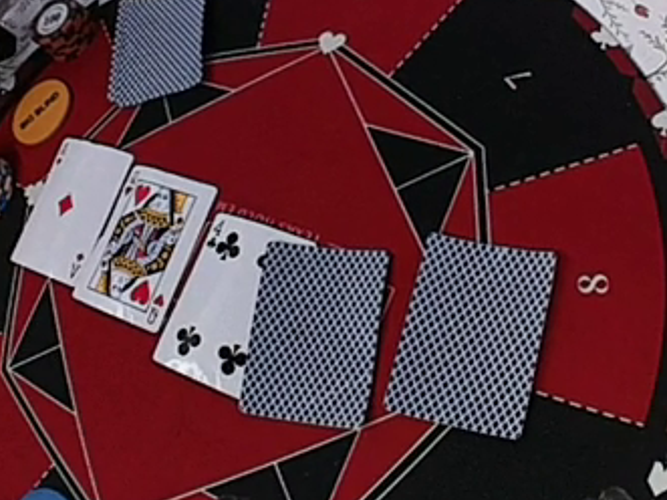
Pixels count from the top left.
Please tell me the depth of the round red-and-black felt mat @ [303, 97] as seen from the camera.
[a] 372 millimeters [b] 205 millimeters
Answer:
a
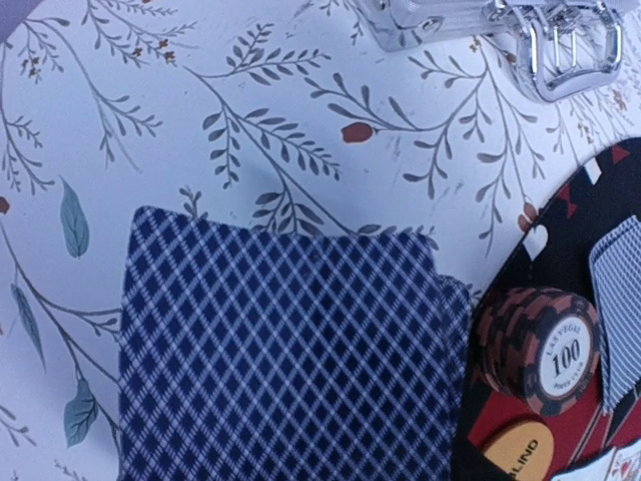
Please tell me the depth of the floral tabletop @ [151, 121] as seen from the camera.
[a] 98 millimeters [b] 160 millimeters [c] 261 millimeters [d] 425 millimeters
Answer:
a
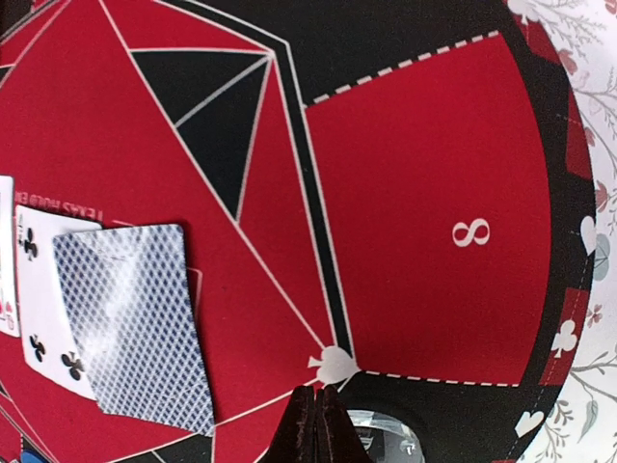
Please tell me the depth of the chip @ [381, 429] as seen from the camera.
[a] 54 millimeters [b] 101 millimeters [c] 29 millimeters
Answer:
b
